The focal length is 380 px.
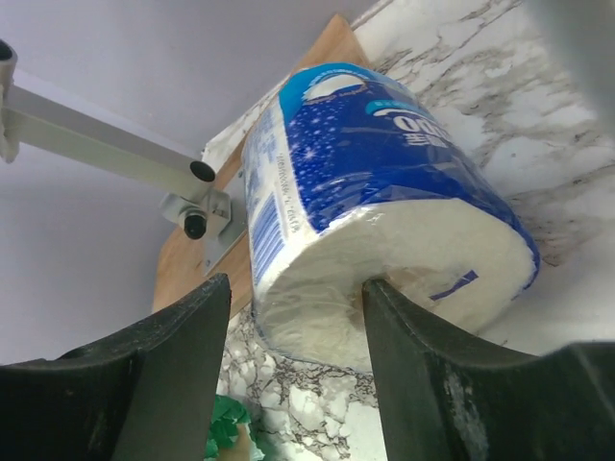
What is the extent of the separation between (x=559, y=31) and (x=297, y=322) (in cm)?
20.1

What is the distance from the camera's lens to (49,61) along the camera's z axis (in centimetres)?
52.3

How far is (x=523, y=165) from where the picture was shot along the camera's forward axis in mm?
186

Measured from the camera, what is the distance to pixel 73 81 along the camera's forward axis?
1.805 ft

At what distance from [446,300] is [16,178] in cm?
61.7

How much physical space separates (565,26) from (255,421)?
0.321m

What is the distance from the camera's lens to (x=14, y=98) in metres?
0.273

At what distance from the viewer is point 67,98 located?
0.572 m

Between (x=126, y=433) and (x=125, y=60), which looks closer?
(x=126, y=433)

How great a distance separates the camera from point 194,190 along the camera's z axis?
0.372 m

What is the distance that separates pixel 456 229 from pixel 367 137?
4.2 centimetres

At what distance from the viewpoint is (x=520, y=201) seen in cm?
18.1

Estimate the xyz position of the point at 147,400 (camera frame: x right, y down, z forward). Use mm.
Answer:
(-32, 33, 74)

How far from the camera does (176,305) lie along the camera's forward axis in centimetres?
10.8

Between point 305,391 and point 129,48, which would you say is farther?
point 129,48

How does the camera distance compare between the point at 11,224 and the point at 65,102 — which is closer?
the point at 11,224

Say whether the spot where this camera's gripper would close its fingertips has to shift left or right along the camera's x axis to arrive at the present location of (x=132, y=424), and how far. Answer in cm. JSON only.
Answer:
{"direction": "left", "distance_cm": 2.6}

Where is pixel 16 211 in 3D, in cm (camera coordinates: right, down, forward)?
(-41.2, -2.9, 52.4)

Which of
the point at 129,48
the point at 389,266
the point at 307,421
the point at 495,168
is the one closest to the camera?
the point at 389,266

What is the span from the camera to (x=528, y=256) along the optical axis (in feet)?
0.424

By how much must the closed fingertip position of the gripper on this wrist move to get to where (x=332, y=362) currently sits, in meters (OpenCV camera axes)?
(0.015, 0.035, 0.009)

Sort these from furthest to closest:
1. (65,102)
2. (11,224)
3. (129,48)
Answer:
(65,102) > (11,224) > (129,48)

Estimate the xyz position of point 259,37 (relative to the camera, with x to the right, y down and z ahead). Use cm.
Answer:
(-5.7, -22.3, 42.9)

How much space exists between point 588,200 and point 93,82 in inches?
24.35

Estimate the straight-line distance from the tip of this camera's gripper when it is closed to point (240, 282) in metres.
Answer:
0.216

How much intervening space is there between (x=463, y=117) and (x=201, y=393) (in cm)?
20.6

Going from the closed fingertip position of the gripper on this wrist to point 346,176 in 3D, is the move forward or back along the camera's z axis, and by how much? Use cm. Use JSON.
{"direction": "back", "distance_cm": 3.1}
